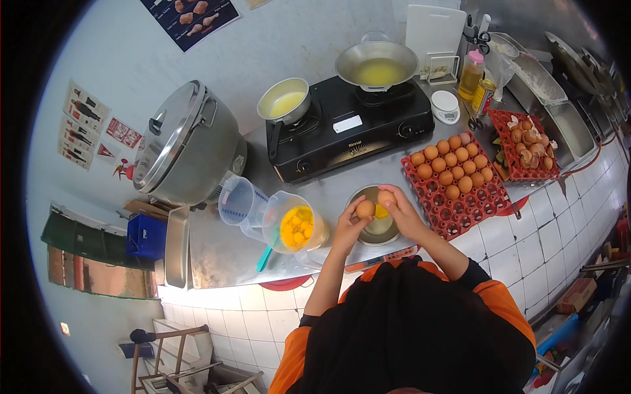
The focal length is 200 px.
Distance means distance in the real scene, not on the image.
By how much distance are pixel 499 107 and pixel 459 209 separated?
0.54 metres

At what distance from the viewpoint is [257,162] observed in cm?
89.8

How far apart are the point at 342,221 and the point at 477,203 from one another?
0.40m

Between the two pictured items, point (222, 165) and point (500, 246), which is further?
point (500, 246)

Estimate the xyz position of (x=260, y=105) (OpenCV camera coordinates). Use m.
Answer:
(-0.268, -0.327, 0.639)

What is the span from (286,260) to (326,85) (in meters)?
0.66

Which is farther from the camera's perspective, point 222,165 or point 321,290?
point 222,165

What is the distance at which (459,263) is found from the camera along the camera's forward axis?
35.5 cm

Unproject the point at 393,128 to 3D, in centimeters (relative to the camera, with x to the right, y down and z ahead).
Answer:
(19.0, -22.0, 61.5)

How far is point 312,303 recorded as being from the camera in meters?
0.42

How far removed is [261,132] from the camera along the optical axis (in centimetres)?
84.2

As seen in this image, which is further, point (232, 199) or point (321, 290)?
point (232, 199)

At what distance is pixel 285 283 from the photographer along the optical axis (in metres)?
0.89

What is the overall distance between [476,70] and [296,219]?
2.652 feet

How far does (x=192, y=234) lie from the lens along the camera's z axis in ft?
2.72

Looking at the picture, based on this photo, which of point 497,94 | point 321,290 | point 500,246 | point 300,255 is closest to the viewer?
point 321,290

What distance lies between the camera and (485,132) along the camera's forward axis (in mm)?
591

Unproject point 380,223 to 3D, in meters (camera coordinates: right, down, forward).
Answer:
(0.145, 0.088, 0.634)

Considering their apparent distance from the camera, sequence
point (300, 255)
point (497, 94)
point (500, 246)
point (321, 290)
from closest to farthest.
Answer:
point (321, 290) < point (300, 255) < point (497, 94) < point (500, 246)

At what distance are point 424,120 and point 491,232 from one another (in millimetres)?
1163

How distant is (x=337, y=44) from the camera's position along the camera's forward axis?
2.444ft

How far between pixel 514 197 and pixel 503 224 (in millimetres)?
956

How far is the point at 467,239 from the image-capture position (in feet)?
3.88
